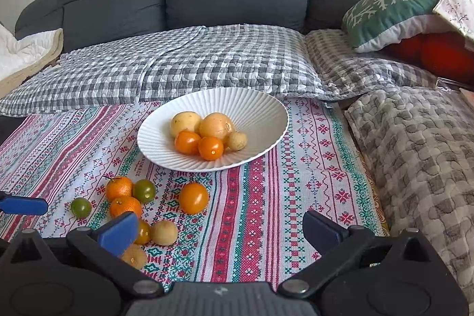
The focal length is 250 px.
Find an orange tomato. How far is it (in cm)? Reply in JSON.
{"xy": [193, 197], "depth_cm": 26.7}
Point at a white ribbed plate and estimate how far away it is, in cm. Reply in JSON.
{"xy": [256, 106], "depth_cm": 38.9}
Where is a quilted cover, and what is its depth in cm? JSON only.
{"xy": [426, 144], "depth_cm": 22.2}
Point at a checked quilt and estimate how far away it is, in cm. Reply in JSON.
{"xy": [205, 62], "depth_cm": 50.0}
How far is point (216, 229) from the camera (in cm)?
25.5
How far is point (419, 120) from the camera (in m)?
0.25
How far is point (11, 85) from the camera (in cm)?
79.1
